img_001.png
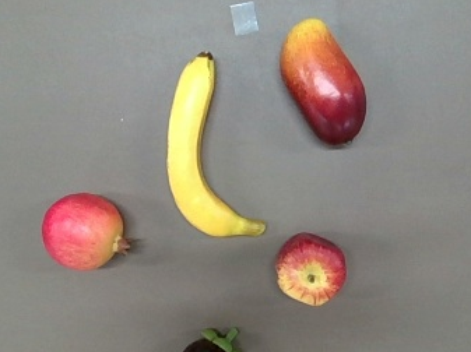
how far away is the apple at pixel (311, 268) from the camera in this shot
about 0.515 m
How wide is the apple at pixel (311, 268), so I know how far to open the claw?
about 0.069 m
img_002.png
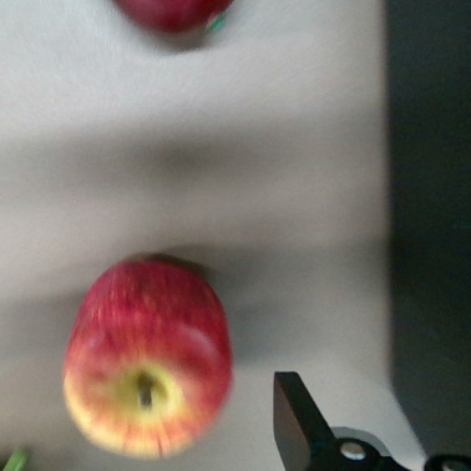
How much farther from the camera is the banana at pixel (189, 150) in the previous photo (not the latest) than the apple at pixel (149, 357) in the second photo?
0.364 m
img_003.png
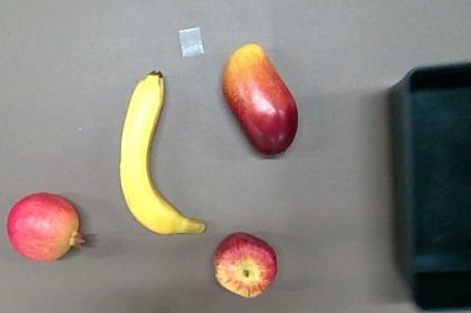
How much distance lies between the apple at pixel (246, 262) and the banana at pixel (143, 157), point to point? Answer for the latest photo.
about 0.162 m
